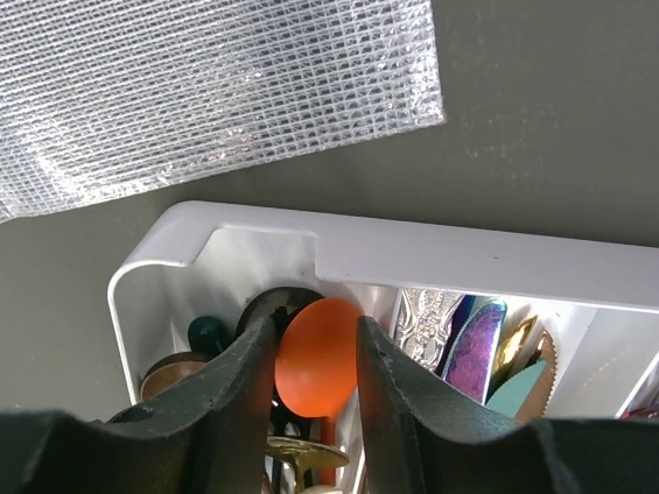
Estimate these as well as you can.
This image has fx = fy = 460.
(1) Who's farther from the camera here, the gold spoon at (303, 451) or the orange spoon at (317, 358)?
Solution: gold spoon
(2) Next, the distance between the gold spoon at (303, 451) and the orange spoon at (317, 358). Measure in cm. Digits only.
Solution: 5.0
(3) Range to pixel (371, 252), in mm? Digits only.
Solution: 132
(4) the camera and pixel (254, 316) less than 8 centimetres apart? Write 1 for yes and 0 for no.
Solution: 0
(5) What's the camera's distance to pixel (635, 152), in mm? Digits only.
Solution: 136
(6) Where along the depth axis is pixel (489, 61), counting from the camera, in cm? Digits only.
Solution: 12.5
